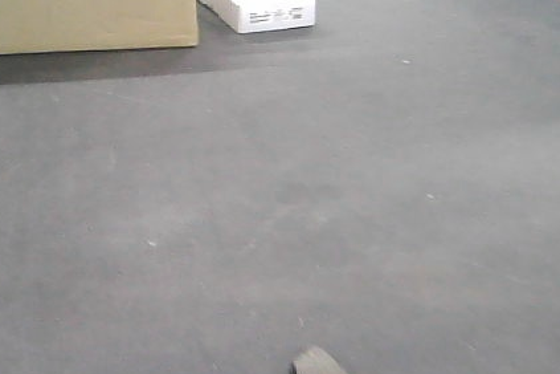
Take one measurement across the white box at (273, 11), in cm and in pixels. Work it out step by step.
Actual span ~ 17.7 cm
Endpoints: (215, 11), (314, 11)
Span in pixels = 314 - 215 = 99 px
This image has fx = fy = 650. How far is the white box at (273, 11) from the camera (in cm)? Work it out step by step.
Depth = focal length * actual span / span in pixels = 650 * 17.7 / 99 = 116.2 cm
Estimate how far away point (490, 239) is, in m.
0.60
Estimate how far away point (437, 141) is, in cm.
77.2
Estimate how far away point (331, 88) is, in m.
0.90
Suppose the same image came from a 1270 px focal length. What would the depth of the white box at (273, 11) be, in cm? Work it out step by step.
Depth = focal length * actual span / span in pixels = 1270 * 17.7 / 99 = 227.1 cm
